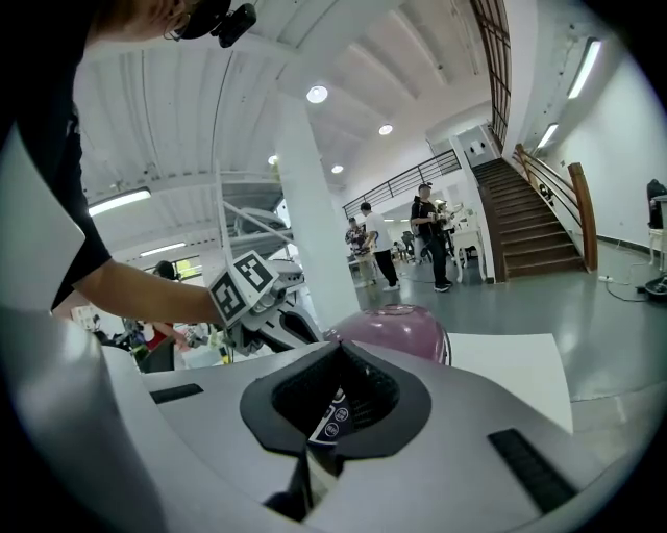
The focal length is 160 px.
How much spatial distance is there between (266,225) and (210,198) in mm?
2538

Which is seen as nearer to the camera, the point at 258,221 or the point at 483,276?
the point at 258,221

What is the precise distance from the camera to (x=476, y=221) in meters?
1.776

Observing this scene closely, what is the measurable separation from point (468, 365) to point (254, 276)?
571 millimetres

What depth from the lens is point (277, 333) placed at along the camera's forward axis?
19.4cm

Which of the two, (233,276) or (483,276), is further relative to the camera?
(483,276)

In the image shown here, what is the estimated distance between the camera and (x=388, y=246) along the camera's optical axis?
9.321 ft

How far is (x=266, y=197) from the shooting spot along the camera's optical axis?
1304mm

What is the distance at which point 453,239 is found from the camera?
2.119 metres

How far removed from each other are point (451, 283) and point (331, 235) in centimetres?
217.0

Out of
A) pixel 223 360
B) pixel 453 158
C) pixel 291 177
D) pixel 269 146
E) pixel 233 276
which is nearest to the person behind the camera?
pixel 233 276

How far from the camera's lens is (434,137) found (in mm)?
4766

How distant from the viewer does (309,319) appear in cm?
25.3

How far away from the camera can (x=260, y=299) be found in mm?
200

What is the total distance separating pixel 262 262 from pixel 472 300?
2.195 m

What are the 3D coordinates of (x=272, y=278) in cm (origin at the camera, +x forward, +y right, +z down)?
(22.9, -10.6, 2.0)

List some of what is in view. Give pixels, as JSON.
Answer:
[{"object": "cooker", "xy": [401, 328]}]

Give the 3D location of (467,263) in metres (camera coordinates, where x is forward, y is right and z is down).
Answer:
(2.906, 2.755, -0.039)
